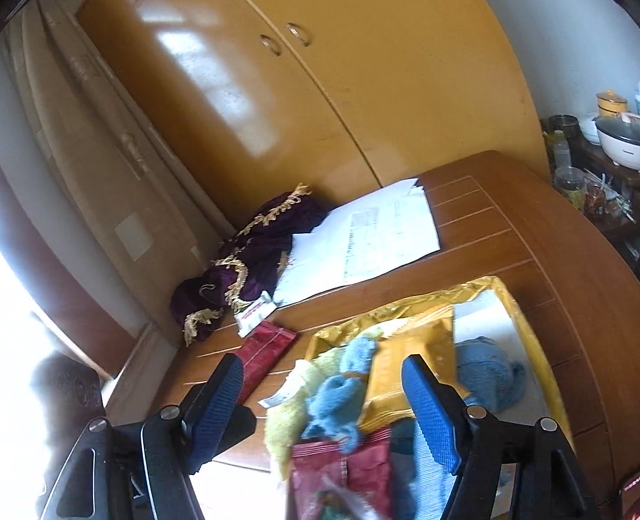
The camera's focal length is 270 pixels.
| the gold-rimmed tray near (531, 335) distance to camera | 0.15 m |
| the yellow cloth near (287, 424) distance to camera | 0.17 m |
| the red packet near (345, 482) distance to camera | 0.12 m |
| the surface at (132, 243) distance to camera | 0.48 m |
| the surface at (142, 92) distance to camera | 0.52 m |
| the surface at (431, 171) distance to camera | 0.54 m |
